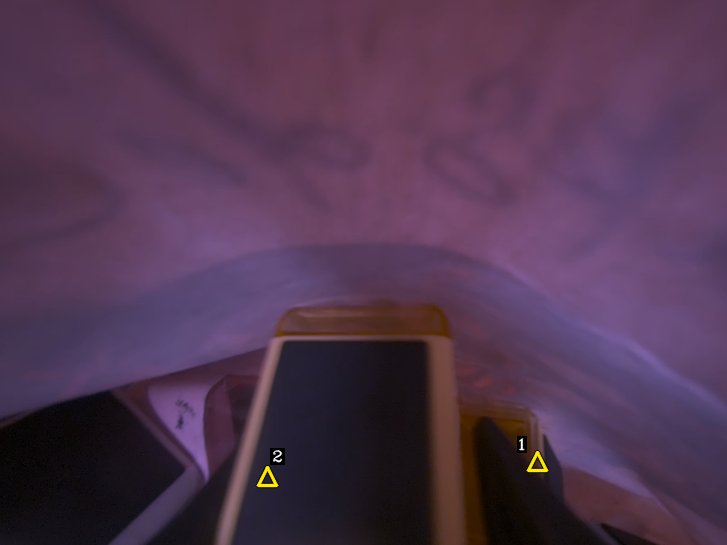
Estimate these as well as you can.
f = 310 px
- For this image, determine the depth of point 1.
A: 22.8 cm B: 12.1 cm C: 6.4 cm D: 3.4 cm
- B
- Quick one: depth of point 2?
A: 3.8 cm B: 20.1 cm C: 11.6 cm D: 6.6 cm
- D
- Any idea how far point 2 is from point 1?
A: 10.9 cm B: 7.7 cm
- A
